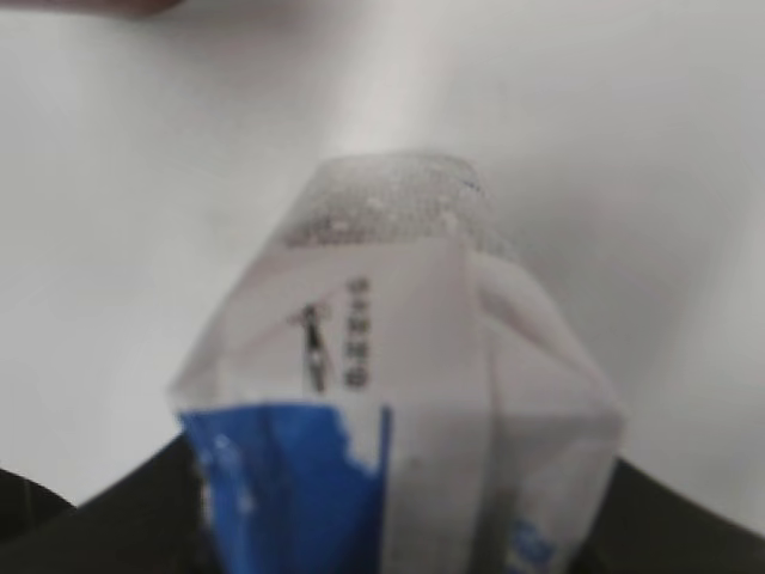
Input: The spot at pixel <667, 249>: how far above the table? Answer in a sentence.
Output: It's 0 mm up.
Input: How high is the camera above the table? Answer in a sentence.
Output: The camera is at 141 mm.
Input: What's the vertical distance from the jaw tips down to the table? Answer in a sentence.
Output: The tips are 36 mm up.
